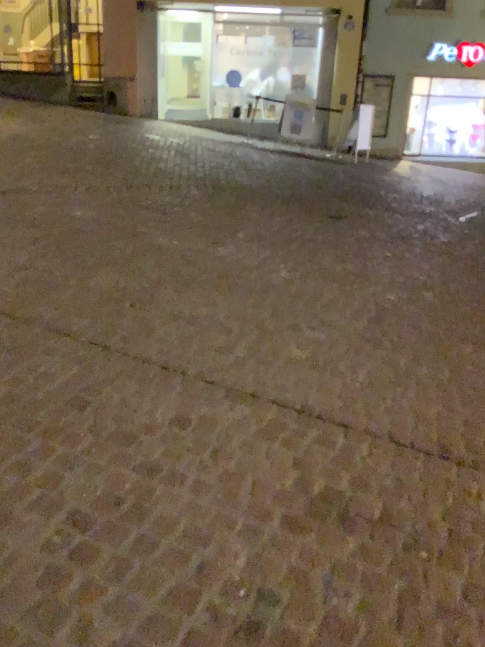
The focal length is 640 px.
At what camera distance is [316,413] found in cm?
264

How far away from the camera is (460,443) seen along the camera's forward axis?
101 inches

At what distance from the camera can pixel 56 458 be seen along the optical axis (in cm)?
212

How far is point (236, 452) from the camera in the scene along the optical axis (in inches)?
90.1

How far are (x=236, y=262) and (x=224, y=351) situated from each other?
1.56 meters

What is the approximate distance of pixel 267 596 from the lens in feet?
5.48

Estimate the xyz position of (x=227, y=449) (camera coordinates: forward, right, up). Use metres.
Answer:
(2.30, -0.05, -0.45)

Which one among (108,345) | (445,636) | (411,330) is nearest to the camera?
(445,636)

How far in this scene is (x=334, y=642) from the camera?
5.13 feet

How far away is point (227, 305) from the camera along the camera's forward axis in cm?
371

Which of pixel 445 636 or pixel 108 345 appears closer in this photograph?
pixel 445 636

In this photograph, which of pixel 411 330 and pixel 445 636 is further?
pixel 411 330

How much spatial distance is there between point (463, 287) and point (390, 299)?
817 millimetres

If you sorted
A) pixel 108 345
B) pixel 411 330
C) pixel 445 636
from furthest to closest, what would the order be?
1. pixel 411 330
2. pixel 108 345
3. pixel 445 636

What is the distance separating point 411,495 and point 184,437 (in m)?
0.81

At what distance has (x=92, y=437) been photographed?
226cm

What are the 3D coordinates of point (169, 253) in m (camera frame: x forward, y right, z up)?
(4.53, -0.52, 0.50)

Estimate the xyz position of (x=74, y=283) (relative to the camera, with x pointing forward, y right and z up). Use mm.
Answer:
(3691, -972, 228)

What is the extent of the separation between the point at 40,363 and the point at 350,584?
5.25 feet

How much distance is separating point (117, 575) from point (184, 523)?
28 cm

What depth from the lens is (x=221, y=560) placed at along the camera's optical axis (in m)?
1.77

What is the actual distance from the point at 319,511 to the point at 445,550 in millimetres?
386
